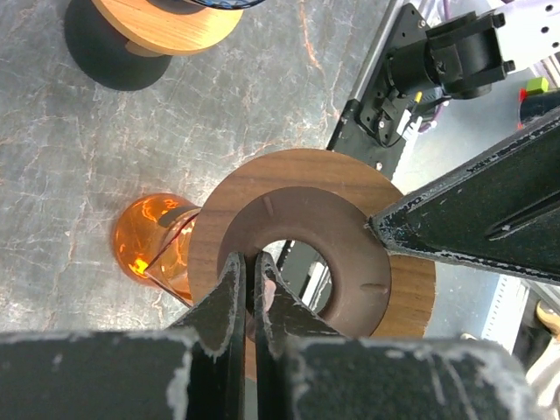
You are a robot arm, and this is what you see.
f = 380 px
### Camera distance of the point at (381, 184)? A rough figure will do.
14cm.

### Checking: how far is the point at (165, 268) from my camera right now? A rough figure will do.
23cm.

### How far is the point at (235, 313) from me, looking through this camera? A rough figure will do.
9cm.

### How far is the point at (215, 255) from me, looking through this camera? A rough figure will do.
15cm.

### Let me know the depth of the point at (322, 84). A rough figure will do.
46cm.

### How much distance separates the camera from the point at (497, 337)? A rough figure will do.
72cm.

